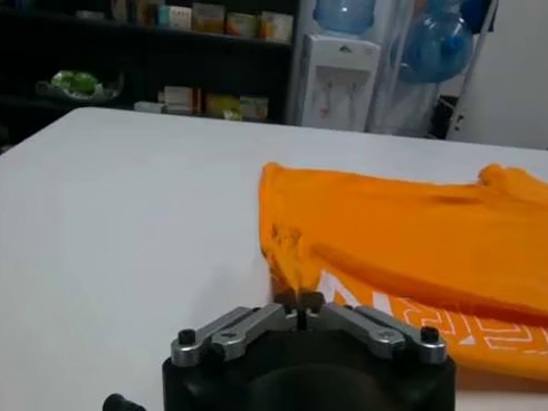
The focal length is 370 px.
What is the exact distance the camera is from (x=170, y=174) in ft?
1.53

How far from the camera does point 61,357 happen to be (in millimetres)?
228

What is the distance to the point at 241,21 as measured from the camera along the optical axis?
172.3 cm

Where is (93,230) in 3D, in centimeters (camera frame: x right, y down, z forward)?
(-17.1, 2.4, 34.8)

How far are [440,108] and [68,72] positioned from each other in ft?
6.05

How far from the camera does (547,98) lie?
2.01m

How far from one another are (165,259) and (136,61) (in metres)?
1.83

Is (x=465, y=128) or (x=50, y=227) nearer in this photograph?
(x=50, y=227)

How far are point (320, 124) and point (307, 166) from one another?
1219 mm

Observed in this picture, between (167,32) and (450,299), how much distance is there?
1650 mm

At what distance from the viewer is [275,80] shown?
1926mm

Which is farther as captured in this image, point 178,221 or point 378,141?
point 378,141

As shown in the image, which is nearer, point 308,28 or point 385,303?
point 385,303

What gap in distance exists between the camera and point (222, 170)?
0.49 metres

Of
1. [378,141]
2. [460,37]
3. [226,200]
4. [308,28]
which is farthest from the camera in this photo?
[308,28]

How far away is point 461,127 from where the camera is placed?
2.08m

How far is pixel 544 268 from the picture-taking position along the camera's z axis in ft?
1.17

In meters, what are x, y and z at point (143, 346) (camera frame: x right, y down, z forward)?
(-0.086, 0.093, 0.241)

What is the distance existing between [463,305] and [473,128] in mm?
2117

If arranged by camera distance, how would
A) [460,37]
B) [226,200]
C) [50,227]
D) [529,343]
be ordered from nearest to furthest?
[529,343]
[50,227]
[226,200]
[460,37]

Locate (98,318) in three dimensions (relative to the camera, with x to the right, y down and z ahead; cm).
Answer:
(-12.3, 8.0, 25.7)

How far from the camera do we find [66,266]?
0.30 metres

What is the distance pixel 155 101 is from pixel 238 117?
51.3 centimetres
